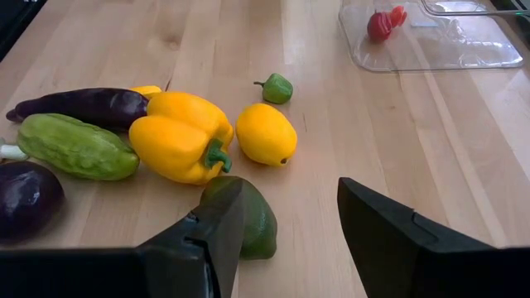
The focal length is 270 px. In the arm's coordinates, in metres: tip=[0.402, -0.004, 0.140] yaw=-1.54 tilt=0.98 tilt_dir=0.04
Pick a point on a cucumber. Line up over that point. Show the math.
Cucumber: at (75, 146)
Going straight down, the gripper lands at: (276, 269)
Gap right in the picture ≈ -0.174 m
Gap up in the picture ≈ 0.087 m
Picture right, in the arm's axes = (cos(yaw), sin(yaw)) = (cos(-1.54), sin(-1.54)) = (0.031, -1.000)
Picture up, in the arm's axes = (-sin(yaw), cos(yaw)) = (1.000, 0.031)
Move = gap right × picture right + gap up × picture up = -0.174 × (0.031, -1.000) + 0.087 × (1.000, 0.031) = (0.082, 0.177) m
New position = tip + move = (0.402, -0.004) + (0.082, 0.177) = (0.484, 0.173) m
Distance to move = √(0.082² + 0.177²) = 0.195 m
Lined up already (within 0.02 m)? 0.195 ≥ 0.02, so no
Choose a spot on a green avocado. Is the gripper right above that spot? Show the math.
Green avocado: at (255, 217)
Going straight down, the gripper lands at: (276, 269)
Gap right in the picture ≈ -0.017 m
Gap up in the picture ≈ 0.027 m
Picture right, in the arm's axes = (cos(yaw), sin(yaw)) = (cos(-1.54), sin(-1.54)) = (0.031, -1.000)
Picture up, in the arm's axes = (-sin(yaw), cos(yaw)) = (1.000, 0.031)
Move = gap right × picture right + gap up × picture up = -0.017 × (0.031, -1.000) + 0.027 × (1.000, 0.031) = (0.026, 0.018) m
New position = tip + move = (0.402, -0.004) + (0.026, 0.018) = (0.428, 0.014) m
Distance to move = √(0.026² + 0.018²) = 0.032 m
Lined up (within 0.02 m)? 0.032 ≥ 0.02, so no
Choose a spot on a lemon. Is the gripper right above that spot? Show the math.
Lemon: at (265, 133)
Going straight down, the gripper lands at: (276, 269)
Gap right in the picture ≈ -0.010 m
Gap up in the picture ≈ 0.104 m
Picture right, in the arm's axes = (cos(yaw), sin(yaw)) = (cos(-1.54), sin(-1.54)) = (0.031, -1.000)
Picture up, in the arm's axes = (-sin(yaw), cos(yaw)) = (1.000, 0.031)
Move = gap right × picture right + gap up × picture up = -0.010 × (0.031, -1.000) + 0.104 × (1.000, 0.031) = (0.104, 0.013) m
New position = tip + move = (0.402, -0.004) + (0.104, 0.013) = (0.506, 0.009) m
Distance to move = √(0.104² + 0.013²) = 0.105 m
Lined up (within 0.02 m)? 0.105 ≥ 0.02, so no
